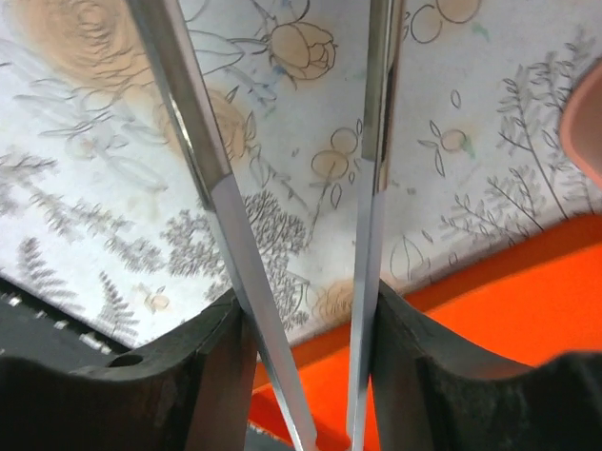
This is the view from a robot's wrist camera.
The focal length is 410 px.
- measured distance the surface at (183, 177) to the surface at (33, 317): 111 mm
- measured distance the surface at (97, 22) to the surface at (552, 166): 151 mm
- measured distance the surface at (128, 267) to the surface at (484, 215): 145 mm
- the surface at (33, 317) vs the surface at (183, 177) farther: The surface at (33, 317)
- less depth (the surface at (128, 267) vs the surface at (552, 166)): The surface at (552, 166)
- the surface at (97, 22) camera distance: 113 mm
- depth at the surface at (484, 215): 156 mm
